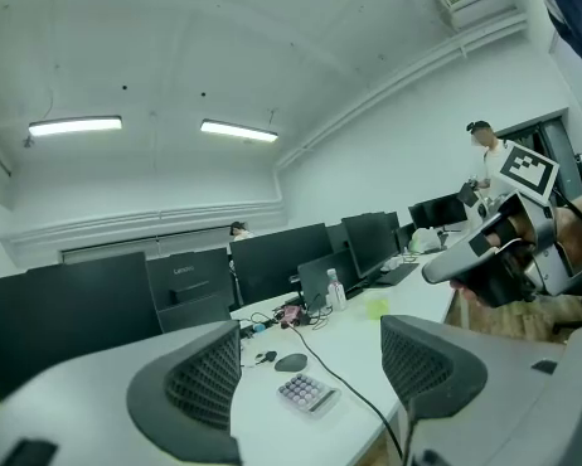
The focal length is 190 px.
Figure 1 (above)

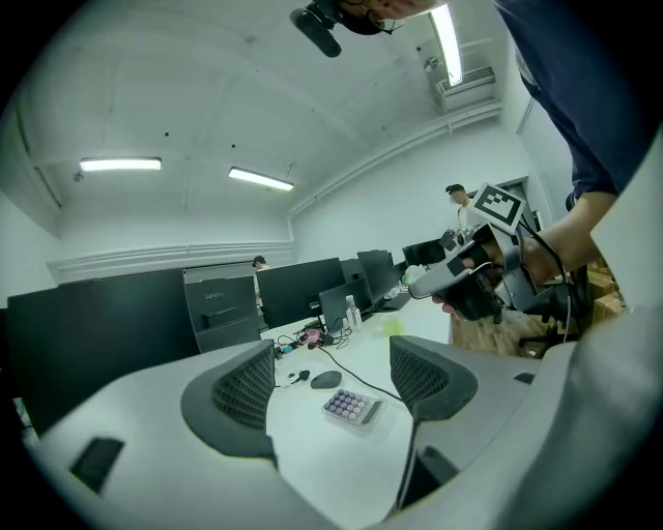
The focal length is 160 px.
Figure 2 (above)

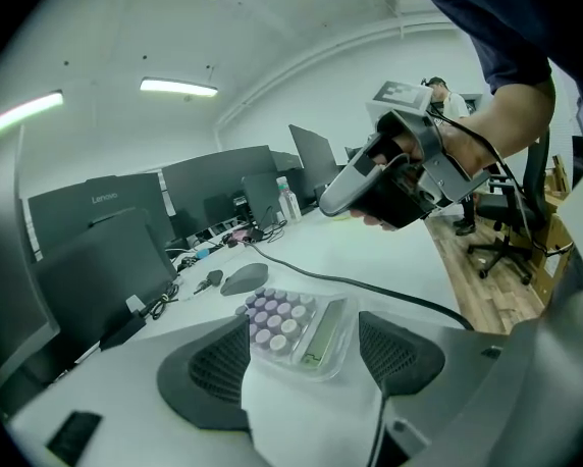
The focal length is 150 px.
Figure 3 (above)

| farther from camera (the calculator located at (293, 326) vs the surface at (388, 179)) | the surface at (388, 179) |
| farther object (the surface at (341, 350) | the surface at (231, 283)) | the surface at (231, 283) |
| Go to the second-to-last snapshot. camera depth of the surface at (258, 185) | 10.1 ft |
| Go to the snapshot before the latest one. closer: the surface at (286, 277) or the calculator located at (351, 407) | the calculator located at (351, 407) |
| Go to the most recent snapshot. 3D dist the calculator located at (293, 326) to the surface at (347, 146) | 9.0 ft |
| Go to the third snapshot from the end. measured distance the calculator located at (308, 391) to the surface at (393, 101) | 11.2 ft |
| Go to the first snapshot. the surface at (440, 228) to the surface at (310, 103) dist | 9.5 ft |
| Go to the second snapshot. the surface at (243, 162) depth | 7.7 ft |
